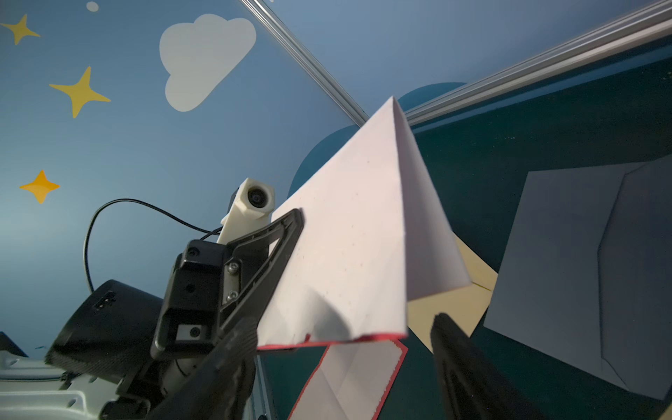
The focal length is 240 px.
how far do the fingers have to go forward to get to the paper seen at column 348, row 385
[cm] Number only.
14.9

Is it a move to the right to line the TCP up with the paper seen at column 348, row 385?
yes

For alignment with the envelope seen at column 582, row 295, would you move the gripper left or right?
right

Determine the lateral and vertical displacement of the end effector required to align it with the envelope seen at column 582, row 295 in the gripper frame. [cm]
right: 24.2, then down: 9.7

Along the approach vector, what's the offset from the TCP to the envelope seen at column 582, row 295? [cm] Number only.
10.8

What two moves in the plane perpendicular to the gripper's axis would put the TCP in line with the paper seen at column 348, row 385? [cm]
right: 1.9, then down: 33.0

